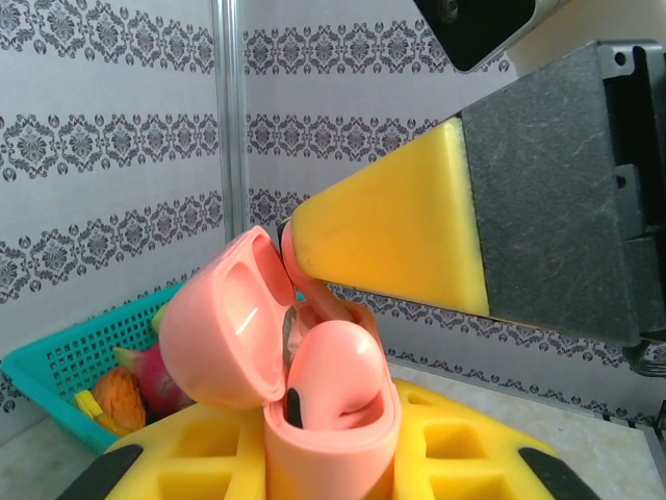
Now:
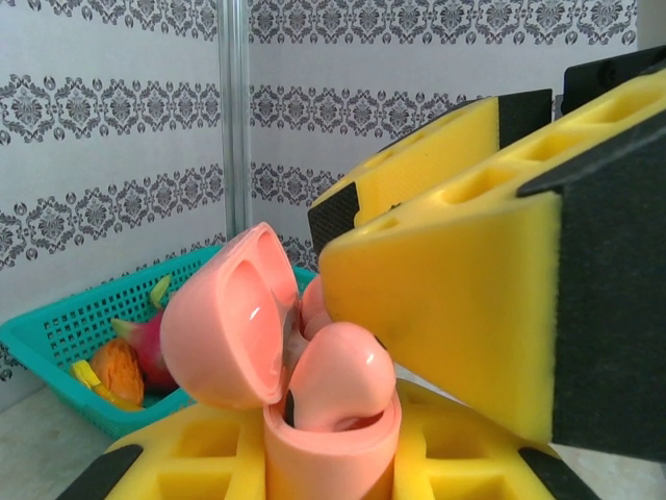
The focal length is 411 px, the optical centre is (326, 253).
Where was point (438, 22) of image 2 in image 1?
[426, 52]
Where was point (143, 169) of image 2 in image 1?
[143, 199]
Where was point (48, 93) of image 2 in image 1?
[52, 130]
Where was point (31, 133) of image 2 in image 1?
[36, 169]
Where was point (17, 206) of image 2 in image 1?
[21, 240]
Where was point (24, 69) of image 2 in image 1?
[29, 109]
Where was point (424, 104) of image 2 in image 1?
[415, 130]
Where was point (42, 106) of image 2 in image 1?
[46, 143]
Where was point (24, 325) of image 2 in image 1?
[27, 356]
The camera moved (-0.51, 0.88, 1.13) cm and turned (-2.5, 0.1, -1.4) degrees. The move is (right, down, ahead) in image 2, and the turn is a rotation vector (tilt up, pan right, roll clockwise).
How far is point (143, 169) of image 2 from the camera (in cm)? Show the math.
Match in image 1: (143, 199)
Lens distortion: small
With the camera's turn undone = (143, 199) rotated by (2.5, -0.1, 1.4) degrees = (142, 176)
Disparity in y = 176 - 169 = 7 px, too small to triangulate
Depth ≈ 60.2 cm
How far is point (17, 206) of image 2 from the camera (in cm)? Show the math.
Match in image 1: (21, 240)
Lens distortion: small
With the camera's turn undone = (21, 240) rotated by (2.5, -0.1, 1.4) degrees = (20, 214)
Disparity in y = 214 - 206 = 8 px, too small to triangulate
Depth ≈ 45.8 cm
